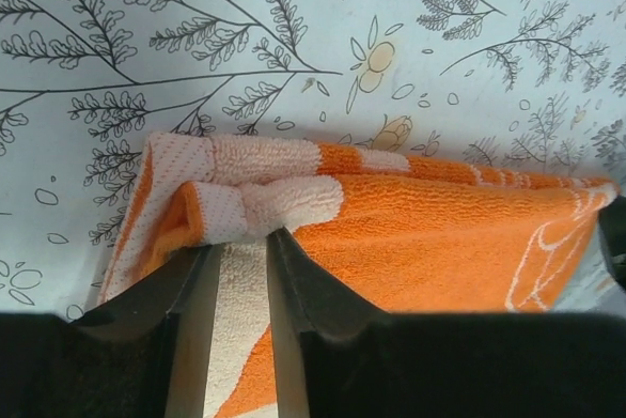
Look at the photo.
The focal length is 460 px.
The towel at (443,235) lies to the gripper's right.
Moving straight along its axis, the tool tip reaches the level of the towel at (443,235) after 0.028 m.
